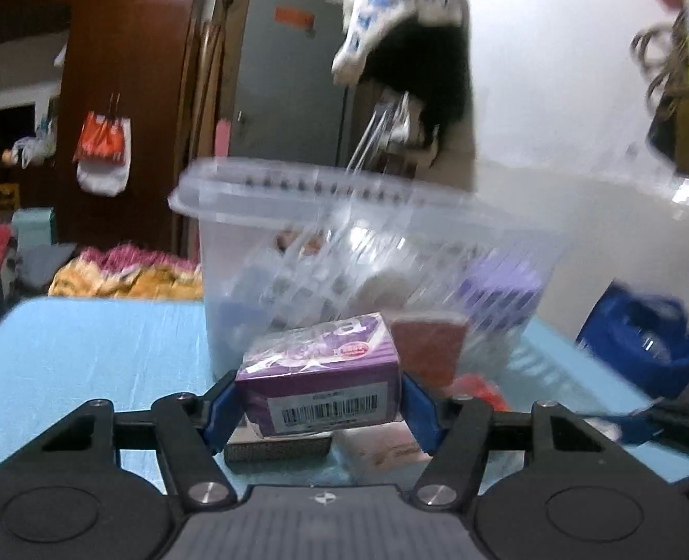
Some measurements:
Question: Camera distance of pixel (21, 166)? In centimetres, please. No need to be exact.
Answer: From the lens, pixel (21, 166) is about 167 centimetres away.

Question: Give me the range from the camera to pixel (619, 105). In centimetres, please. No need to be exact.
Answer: Pixel (619, 105) is at a depth of 64 centimetres.

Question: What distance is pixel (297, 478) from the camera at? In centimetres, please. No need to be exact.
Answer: The distance between the lens and pixel (297, 478) is 17 centimetres.

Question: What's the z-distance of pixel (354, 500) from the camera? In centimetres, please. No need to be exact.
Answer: The camera sees pixel (354, 500) at a depth of 6 centimetres.

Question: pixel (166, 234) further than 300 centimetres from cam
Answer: no

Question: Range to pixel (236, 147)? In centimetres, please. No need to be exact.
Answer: Judging by eye, pixel (236, 147) is 237 centimetres from the camera.

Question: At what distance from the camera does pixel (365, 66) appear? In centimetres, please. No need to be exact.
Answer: From the viewpoint of this photo, pixel (365, 66) is 105 centimetres away.

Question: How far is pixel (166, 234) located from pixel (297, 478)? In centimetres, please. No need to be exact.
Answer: The straight-line distance between pixel (166, 234) and pixel (297, 478) is 222 centimetres.

